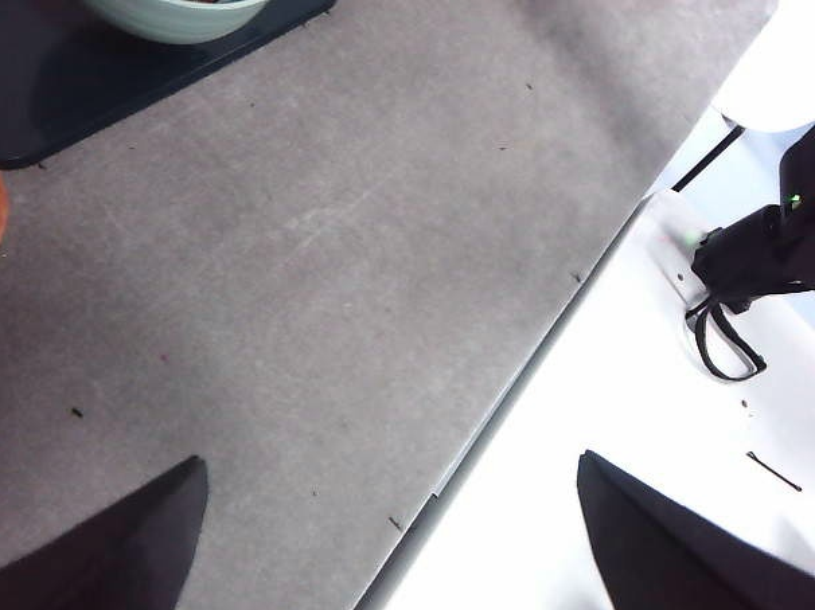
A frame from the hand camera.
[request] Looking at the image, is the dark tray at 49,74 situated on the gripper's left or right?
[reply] Left.
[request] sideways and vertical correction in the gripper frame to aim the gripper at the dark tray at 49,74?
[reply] 17.5 cm to the left; 8.1 cm up.
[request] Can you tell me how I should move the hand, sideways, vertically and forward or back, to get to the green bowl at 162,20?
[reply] 11.0 cm to the left; 10.3 cm up; 21.3 cm forward.
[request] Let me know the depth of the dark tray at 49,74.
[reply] Roughly 30.9 cm.
